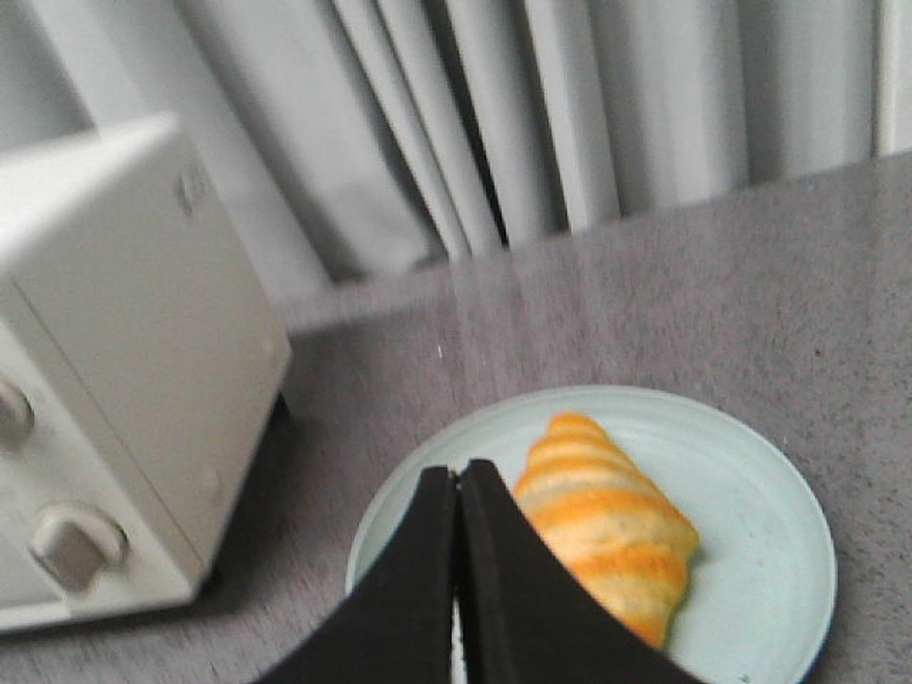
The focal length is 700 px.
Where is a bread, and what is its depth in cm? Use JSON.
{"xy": [603, 516], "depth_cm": 28.3}
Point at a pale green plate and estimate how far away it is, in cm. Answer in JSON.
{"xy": [751, 623], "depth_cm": 28.1}
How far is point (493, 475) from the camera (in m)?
0.107
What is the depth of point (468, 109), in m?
0.600
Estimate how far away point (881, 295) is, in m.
0.445
